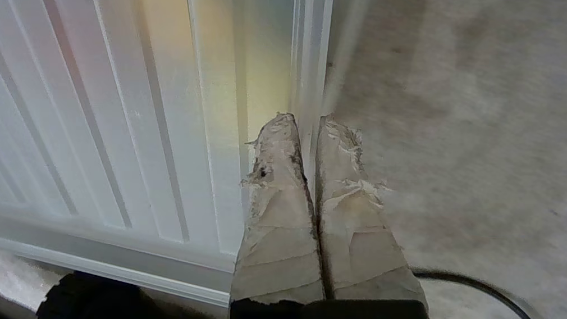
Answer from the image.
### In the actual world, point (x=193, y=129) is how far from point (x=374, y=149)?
11 cm

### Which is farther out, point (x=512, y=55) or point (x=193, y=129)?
Point (x=193, y=129)

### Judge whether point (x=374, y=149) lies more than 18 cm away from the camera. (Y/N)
Y

